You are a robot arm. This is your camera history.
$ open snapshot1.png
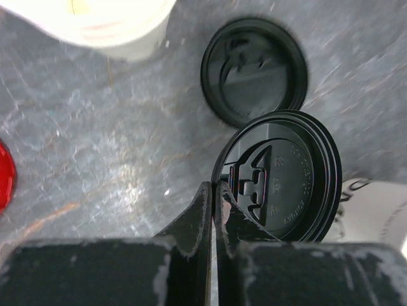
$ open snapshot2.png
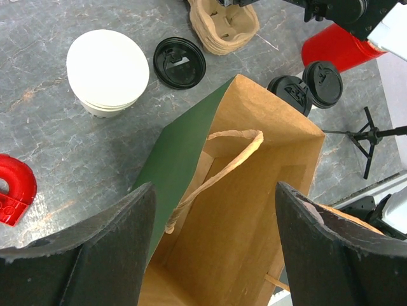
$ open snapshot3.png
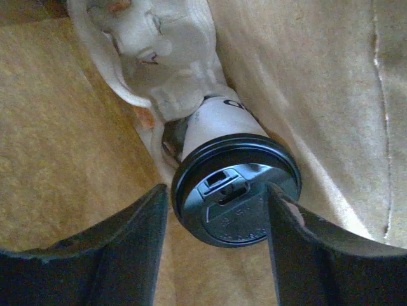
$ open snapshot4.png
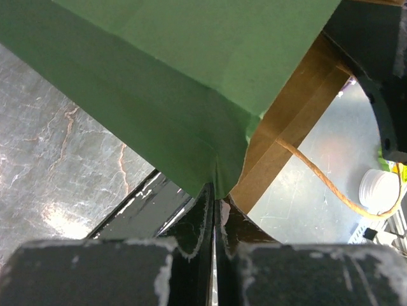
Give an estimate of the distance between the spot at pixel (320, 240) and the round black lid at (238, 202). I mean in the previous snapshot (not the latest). approximately 90 mm
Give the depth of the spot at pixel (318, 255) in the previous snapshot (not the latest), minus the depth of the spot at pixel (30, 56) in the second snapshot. -353 mm
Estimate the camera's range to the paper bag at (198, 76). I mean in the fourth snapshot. approximately 103 mm
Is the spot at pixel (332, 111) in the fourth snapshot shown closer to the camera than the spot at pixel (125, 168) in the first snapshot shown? no
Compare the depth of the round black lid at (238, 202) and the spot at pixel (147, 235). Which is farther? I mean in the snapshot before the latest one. the round black lid at (238, 202)
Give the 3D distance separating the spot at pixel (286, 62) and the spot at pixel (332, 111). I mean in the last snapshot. approximately 480 mm
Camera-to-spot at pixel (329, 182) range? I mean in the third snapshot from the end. approximately 630 mm
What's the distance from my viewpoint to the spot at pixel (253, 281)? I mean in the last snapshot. approximately 31 mm
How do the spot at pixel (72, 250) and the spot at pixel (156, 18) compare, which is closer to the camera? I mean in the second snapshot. the spot at pixel (72, 250)
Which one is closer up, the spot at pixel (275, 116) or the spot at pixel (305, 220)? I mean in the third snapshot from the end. the spot at pixel (305, 220)
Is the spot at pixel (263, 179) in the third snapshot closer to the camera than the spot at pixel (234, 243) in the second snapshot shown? yes
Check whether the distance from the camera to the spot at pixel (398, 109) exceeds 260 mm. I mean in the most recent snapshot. no
